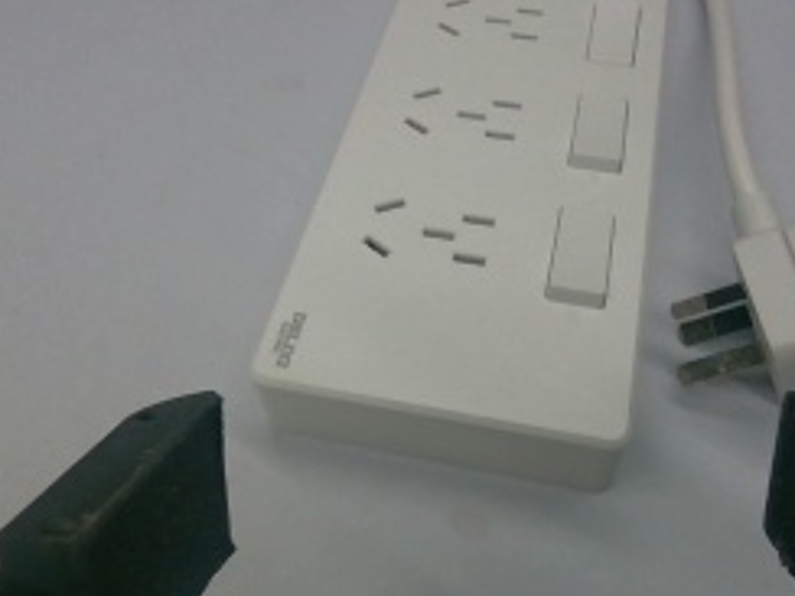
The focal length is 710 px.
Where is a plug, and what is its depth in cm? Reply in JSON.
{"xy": [780, 307], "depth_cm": 15.6}
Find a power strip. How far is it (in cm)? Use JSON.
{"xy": [444, 353], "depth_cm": 16.2}
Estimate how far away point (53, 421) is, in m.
0.183
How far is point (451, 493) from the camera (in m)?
0.171
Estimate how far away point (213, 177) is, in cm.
22.4
